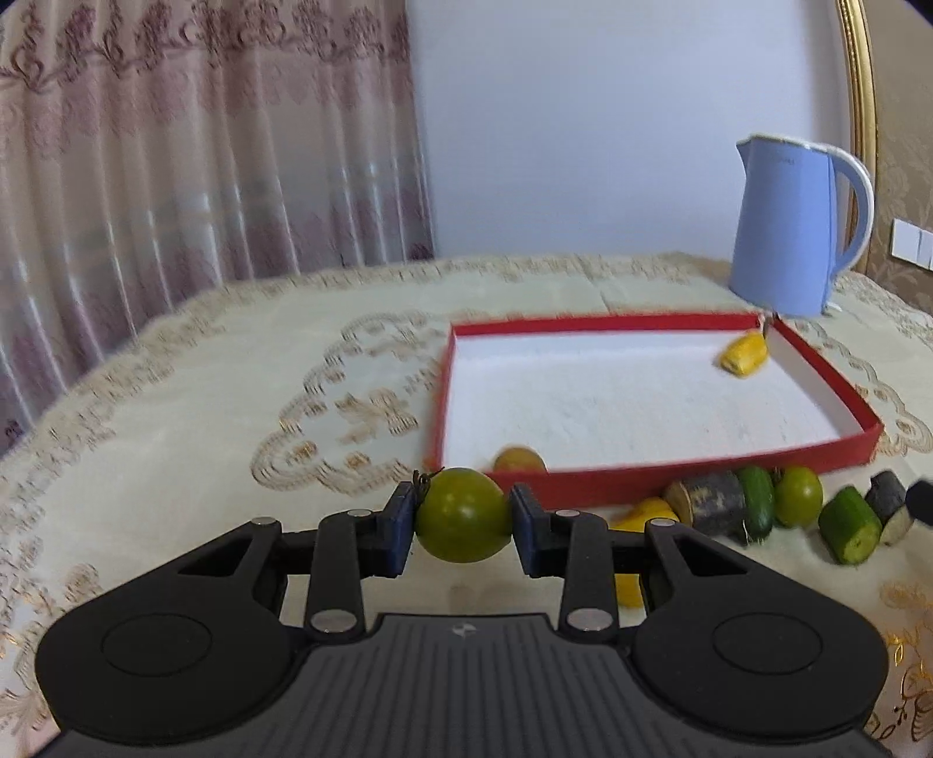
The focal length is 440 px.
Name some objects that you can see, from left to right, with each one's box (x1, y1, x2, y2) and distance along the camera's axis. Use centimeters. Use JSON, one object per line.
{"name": "red and white tray", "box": [429, 313, 883, 509], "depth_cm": 30.3}
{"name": "brown round fruit", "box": [492, 446, 547, 473], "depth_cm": 23.1}
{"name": "yellow fruit", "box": [610, 497, 679, 608], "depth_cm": 15.8}
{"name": "yellow fruit", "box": [718, 331, 768, 377], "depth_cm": 31.8}
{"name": "blue pitcher", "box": [729, 134, 874, 317], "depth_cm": 41.9}
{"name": "green cucumber piece", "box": [736, 466, 775, 541], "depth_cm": 18.9}

